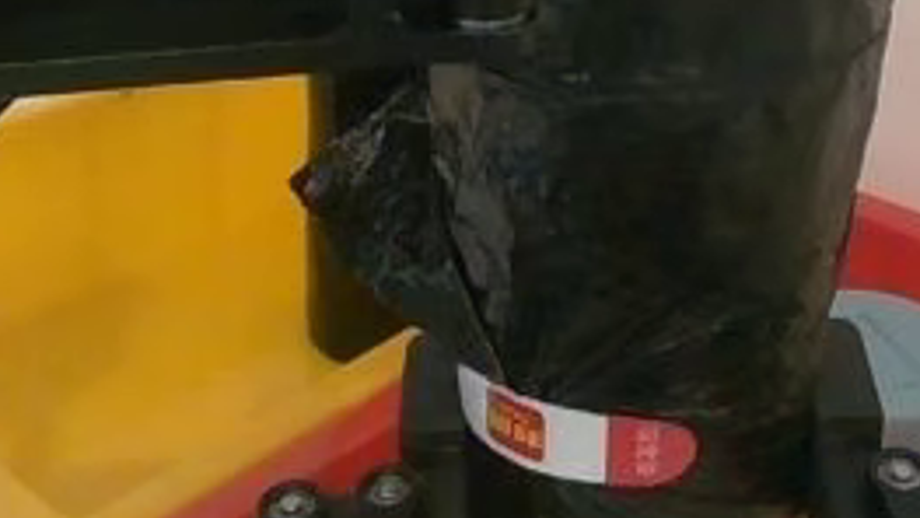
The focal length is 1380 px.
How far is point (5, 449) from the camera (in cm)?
38.1
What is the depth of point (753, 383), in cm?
14.4
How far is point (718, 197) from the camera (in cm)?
13.4
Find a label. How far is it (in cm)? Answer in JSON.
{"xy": [592, 439], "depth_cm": 14.5}
